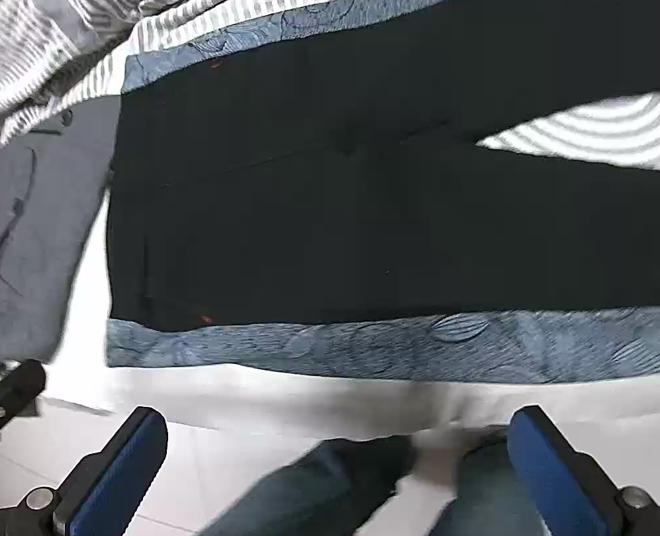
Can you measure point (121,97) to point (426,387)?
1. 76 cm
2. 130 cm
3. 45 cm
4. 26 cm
3
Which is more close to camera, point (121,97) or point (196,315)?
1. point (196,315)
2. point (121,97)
1
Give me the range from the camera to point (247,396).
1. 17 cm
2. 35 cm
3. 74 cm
2
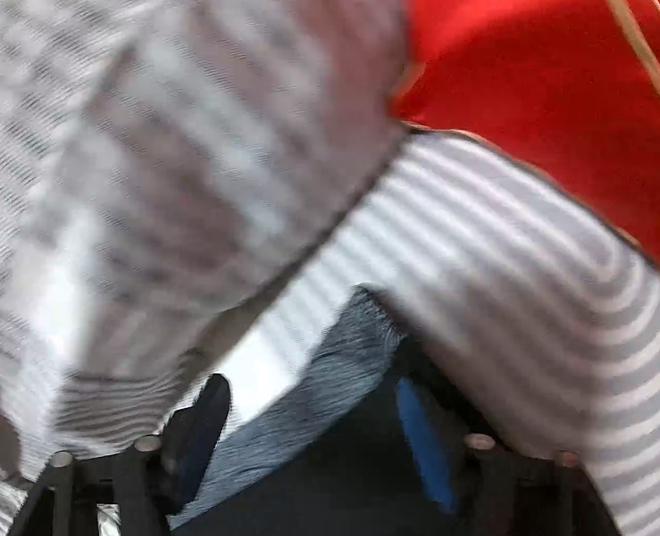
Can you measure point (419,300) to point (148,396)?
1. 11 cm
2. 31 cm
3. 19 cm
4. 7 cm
3
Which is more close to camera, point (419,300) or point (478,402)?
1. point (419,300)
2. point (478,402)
2
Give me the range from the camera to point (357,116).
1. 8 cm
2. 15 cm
2
